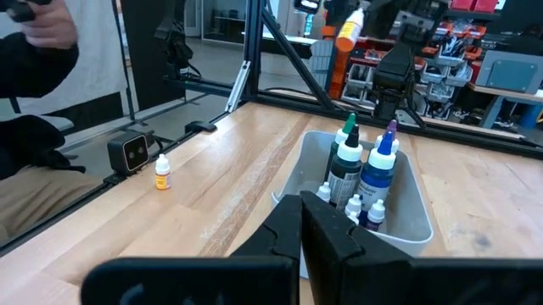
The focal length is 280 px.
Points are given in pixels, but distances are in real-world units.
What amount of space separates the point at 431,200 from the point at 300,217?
406 mm

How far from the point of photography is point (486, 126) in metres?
2.209

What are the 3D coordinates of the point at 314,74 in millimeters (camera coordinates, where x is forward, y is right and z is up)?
(2744, 414, 804)

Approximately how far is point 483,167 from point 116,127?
104.06 inches

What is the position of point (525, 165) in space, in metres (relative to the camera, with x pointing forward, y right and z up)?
(0.561, 0.522, -0.023)

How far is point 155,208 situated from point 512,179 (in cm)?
61.0

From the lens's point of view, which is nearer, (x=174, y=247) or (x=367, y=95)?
(x=174, y=247)

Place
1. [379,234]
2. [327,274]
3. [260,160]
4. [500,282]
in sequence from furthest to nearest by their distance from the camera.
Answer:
[260,160]
[379,234]
[327,274]
[500,282]

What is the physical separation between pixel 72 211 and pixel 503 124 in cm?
406.0

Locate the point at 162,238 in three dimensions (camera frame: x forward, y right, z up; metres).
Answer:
(0.291, -0.118, -0.090)

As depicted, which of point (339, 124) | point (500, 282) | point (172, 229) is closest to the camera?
point (500, 282)

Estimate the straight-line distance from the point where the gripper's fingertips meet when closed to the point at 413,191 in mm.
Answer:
231

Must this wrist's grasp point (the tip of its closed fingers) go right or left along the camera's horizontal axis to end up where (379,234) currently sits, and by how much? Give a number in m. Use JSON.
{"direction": "right", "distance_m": 0.072}

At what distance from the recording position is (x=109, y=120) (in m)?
2.384

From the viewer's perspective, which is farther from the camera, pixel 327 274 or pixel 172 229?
pixel 172 229

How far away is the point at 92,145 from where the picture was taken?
6.857 ft

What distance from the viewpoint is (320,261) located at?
76 mm

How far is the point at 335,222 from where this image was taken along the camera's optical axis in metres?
0.076

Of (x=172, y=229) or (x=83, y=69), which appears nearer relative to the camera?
(x=172, y=229)

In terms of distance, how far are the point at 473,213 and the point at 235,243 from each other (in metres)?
0.342

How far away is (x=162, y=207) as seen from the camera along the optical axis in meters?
0.333

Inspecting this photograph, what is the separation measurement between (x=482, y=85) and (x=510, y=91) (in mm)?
171

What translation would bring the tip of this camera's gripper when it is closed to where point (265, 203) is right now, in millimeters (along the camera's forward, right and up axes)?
(253, -21, -47)

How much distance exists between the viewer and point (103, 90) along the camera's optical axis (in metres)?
2.273

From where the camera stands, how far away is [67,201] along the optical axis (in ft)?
2.024

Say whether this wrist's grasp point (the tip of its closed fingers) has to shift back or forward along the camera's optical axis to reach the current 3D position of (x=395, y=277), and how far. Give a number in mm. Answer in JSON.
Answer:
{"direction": "back", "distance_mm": 70}

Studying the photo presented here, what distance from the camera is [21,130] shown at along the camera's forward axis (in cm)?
68.2
